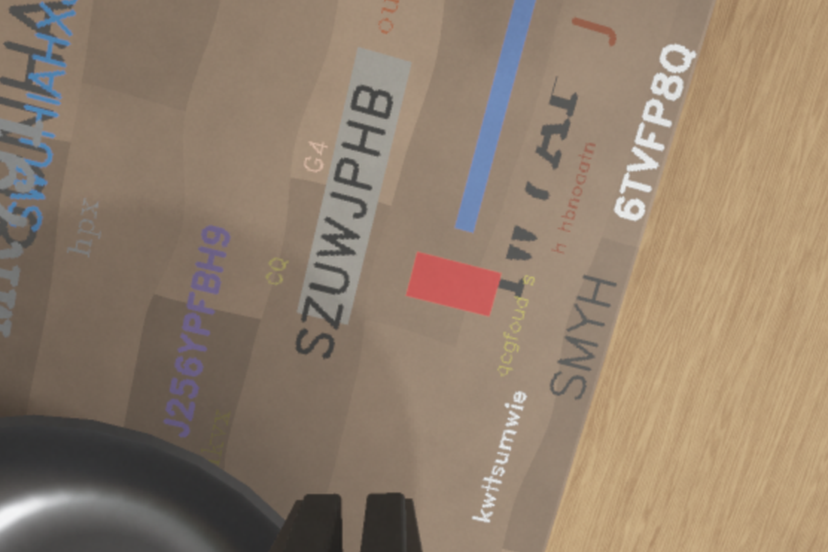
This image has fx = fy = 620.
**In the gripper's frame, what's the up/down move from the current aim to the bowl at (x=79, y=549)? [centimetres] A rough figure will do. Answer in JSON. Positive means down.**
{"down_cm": 4}

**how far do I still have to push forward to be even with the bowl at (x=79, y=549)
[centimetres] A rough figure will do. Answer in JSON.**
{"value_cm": 7}

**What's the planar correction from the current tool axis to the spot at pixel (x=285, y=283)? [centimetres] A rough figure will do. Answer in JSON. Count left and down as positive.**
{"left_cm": 3, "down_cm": -5}

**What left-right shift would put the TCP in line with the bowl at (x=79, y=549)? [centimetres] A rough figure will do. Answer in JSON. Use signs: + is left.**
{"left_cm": 10}

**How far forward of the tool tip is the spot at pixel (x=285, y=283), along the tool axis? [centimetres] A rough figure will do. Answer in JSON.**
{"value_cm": 8}

